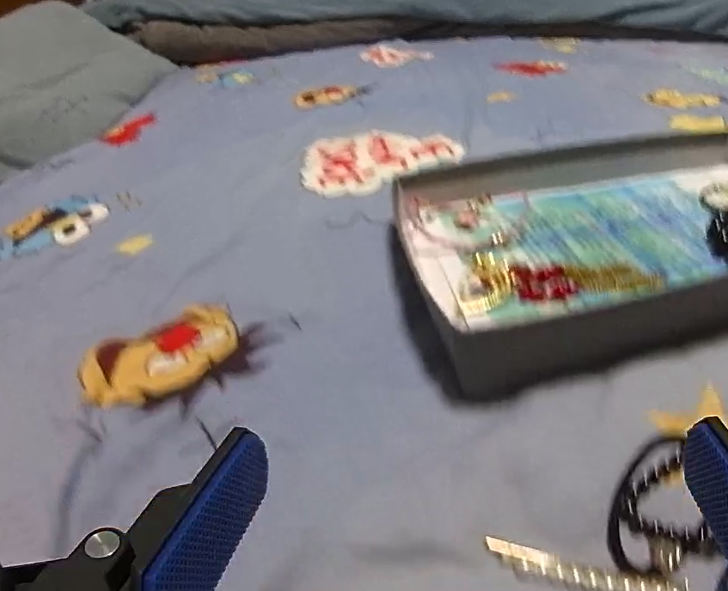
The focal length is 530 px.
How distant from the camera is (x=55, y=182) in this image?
522 mm

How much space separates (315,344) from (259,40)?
107.8 cm

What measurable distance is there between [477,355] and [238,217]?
255mm

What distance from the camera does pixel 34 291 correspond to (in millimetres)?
345

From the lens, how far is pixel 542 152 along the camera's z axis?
354mm

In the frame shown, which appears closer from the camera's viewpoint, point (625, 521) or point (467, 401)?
point (625, 521)

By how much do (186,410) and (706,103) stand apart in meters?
0.688

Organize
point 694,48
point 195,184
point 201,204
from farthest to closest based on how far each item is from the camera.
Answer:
point 694,48, point 195,184, point 201,204

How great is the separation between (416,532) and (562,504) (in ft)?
0.166

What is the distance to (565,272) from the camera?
276 mm

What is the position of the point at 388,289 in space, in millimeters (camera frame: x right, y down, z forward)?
(13, -3, 292)

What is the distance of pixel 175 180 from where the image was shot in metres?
0.484

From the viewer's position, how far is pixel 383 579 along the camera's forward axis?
0.148 m

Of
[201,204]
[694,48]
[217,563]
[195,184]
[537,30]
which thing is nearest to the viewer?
[217,563]

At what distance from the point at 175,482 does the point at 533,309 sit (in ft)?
0.601

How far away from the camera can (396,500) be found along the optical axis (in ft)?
0.566

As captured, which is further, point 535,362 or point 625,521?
point 535,362

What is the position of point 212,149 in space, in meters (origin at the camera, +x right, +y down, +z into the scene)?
(-0.172, -0.157, 0.556)

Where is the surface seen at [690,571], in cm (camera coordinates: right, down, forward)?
(10.1, 9.3, 13.2)

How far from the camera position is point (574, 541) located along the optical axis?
0.150 m

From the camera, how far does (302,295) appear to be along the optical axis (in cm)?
29.8

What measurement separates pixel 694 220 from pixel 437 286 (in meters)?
0.186

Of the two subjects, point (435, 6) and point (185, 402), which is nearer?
point (185, 402)
